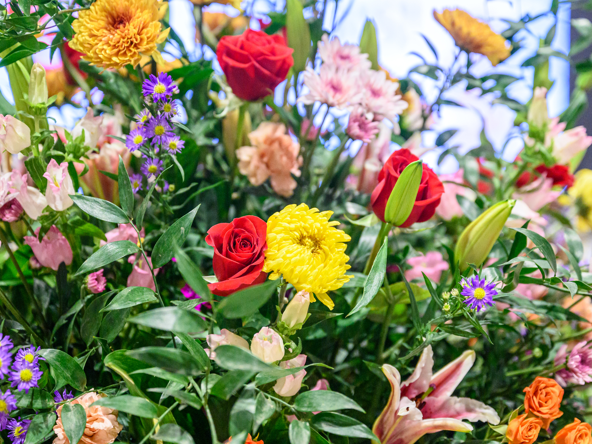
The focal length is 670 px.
estimated width of the red rose near [238, 254] - 2.2 in
the yellow chrysanthemum near [307, 250] - width - 3.0 in
